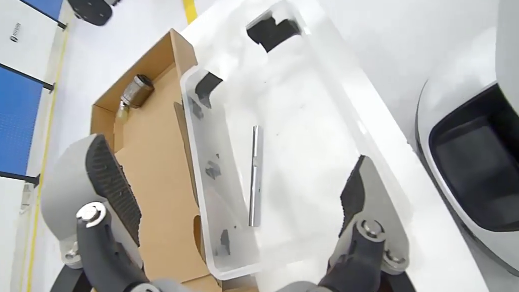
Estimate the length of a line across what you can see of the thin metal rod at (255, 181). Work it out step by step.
True size ~ 14.9 cm
Opposite edges: (254, 226), (258, 126)
Size in pixels = sqrt((258 - 254)**2 + (226 - 126)**2) = 100 px
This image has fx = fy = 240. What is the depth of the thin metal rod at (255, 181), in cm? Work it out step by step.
Depth = focal length * true size / size in pixels = 240 * 14.9 / 100 = 35.8 cm
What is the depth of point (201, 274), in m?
0.29
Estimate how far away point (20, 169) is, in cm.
262.3
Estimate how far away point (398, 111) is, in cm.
86.2
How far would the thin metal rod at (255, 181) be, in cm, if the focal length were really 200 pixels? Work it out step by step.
Depth = focal length * true size / size in pixels = 200 * 14.9 / 100 = 29.8 cm
